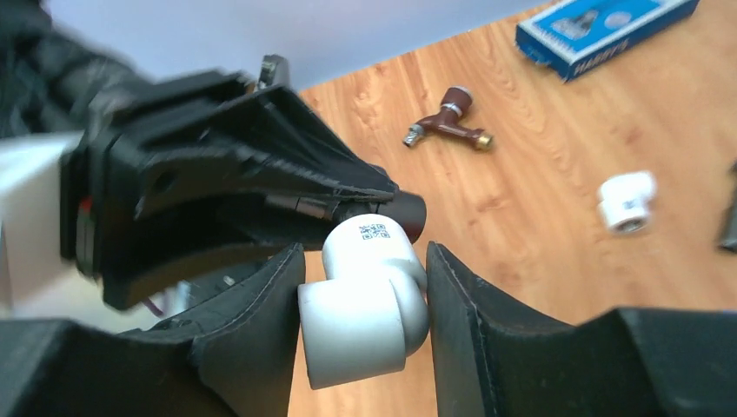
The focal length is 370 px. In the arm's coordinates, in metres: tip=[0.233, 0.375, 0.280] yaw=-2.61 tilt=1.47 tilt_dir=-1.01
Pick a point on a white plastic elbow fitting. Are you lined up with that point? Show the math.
White plastic elbow fitting: at (365, 304)
Going straight down, the gripper lands at: (349, 251)
Offset right in the picture ≈ 0.013 m
Offset up in the picture ≈ -0.031 m
Picture right, in the arm's axes = (cos(yaw), sin(yaw)) = (cos(-2.61), sin(-2.61)) = (-0.862, -0.507)
Picture up, in the arm's axes = (-sin(yaw), cos(yaw)) = (0.507, -0.862)
Move = offset right · picture right + offset up · picture up = 0.013 · (-0.862, -0.507) + (-0.031) · (0.507, -0.862) = (-0.027, 0.020) m
Target = tip + move = (0.233, 0.375) + (-0.027, 0.020) = (0.206, 0.395) m
Distance to move = √((-0.027)² + 0.020²) = 0.034 m
Lined up (within 0.02 m)? 0.034 ≥ 0.02, so no
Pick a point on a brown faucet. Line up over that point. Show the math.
Brown faucet: at (447, 128)
Going straight down, the gripper lands at: (349, 251)
Offset right in the picture ≈ 0.045 m
Offset up in the picture ≈ 0.287 m
Picture right, in the arm's axes = (cos(yaw), sin(yaw)) = (cos(-2.61), sin(-2.61)) = (-0.862, -0.507)
Picture up, in the arm's axes = (-sin(yaw), cos(yaw)) = (0.507, -0.862)
Move = offset right · picture right + offset up · picture up = 0.045 · (-0.862, -0.507) + 0.287 · (0.507, -0.862) = (0.107, -0.270) m
Target = tip + move = (0.233, 0.375) + (0.107, -0.270) = (0.340, 0.105) m
Distance to move = √(0.107² + (-0.270)²) = 0.290 m
Lined up to begin with (within 0.02 m)? 0.290 ≥ 0.02, so no
